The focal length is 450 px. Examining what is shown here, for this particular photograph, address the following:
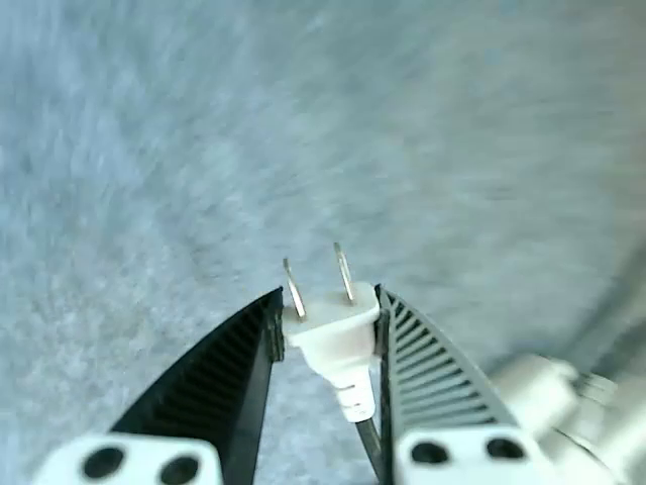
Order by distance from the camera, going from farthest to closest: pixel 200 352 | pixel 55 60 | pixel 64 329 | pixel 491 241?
pixel 491 241 > pixel 64 329 > pixel 55 60 > pixel 200 352

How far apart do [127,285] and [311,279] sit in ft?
0.242

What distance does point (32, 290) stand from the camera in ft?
0.564

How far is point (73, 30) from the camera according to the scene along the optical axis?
0.150 m

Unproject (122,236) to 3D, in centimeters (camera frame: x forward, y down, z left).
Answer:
(17.4, -0.2, 7.6)

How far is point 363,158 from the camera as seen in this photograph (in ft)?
0.611

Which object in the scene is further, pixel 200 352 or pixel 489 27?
pixel 489 27

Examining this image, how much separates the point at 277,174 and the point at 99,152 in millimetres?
64

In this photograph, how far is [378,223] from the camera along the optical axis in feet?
0.645

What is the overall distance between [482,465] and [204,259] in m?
0.136

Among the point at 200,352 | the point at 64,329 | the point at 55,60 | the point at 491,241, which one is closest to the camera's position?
the point at 200,352

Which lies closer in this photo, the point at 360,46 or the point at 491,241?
the point at 360,46

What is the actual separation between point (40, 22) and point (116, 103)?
3.2cm

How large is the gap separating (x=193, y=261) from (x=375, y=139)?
88 mm

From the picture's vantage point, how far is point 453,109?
0.618ft

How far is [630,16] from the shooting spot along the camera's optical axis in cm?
19.4

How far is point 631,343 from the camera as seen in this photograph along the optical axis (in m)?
0.252

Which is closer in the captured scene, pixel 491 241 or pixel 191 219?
pixel 191 219

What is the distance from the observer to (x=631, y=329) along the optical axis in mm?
249

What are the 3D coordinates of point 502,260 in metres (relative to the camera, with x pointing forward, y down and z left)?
(0.217, 0.008, -0.085)

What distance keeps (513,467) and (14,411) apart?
0.193 meters

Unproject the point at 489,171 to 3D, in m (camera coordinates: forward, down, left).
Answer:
(0.201, -0.031, -0.073)

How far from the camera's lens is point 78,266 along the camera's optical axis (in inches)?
6.82
